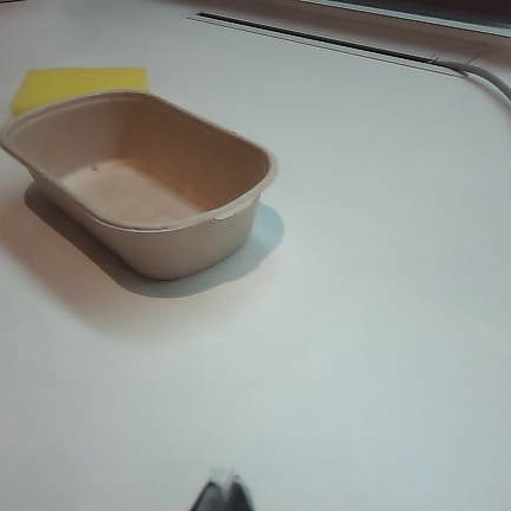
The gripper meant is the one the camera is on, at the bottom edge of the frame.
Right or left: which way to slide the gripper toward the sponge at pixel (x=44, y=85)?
Left
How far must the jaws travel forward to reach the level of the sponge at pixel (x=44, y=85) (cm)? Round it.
41 cm
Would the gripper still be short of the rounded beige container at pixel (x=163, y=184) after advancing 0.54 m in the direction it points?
No
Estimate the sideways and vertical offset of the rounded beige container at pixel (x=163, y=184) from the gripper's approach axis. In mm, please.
Left: 75 mm, then down: 60 mm
